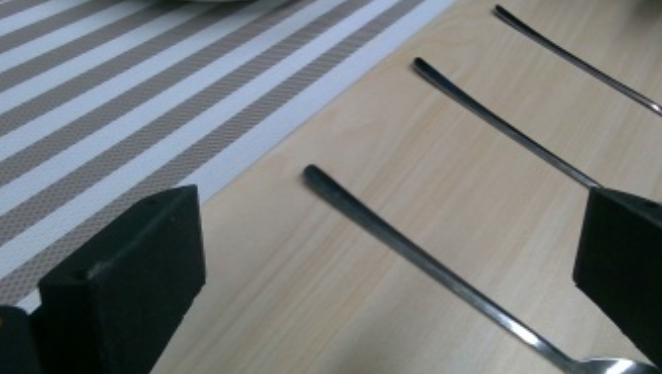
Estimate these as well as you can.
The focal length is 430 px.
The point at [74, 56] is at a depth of 8.4 in.
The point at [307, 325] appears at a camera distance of 6.3 in.
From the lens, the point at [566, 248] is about 7.6 in away.
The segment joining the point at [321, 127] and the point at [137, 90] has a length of 3.5 in.
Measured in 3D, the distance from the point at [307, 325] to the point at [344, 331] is 0.6 in.
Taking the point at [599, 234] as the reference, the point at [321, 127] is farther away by 4.9 in.
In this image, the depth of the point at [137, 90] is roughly 8.2 in.
